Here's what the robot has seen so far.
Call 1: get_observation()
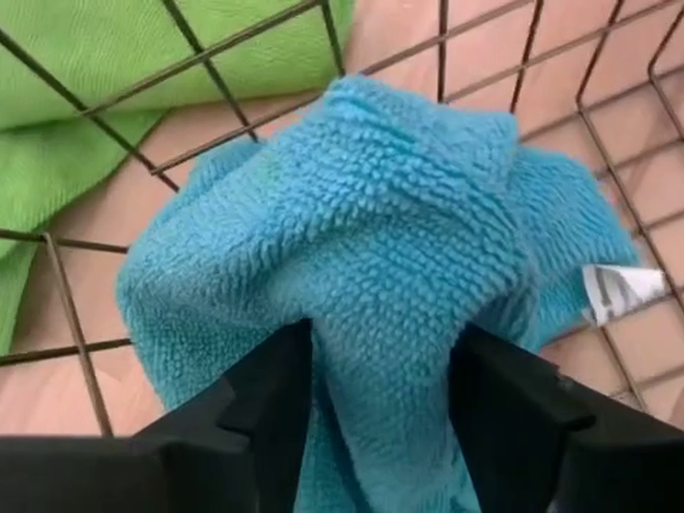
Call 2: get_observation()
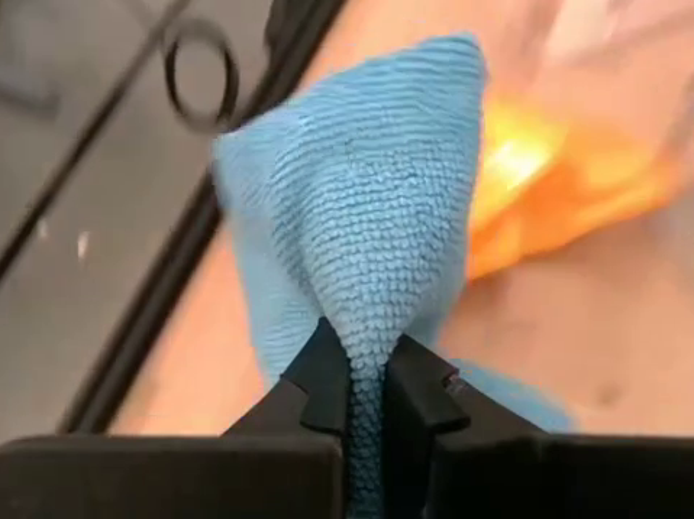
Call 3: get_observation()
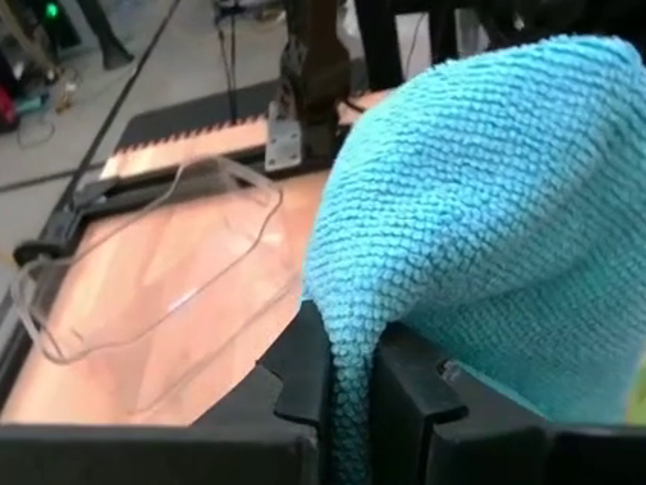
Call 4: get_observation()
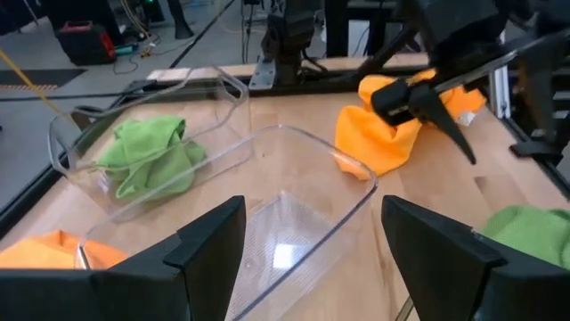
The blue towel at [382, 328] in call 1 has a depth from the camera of 90 millimeters.
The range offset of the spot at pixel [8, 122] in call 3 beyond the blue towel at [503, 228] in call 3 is 3339 millimeters.
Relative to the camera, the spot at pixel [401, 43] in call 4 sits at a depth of 519 millimeters.
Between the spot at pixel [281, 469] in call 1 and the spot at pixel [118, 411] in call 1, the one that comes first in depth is the spot at pixel [281, 469] in call 1.
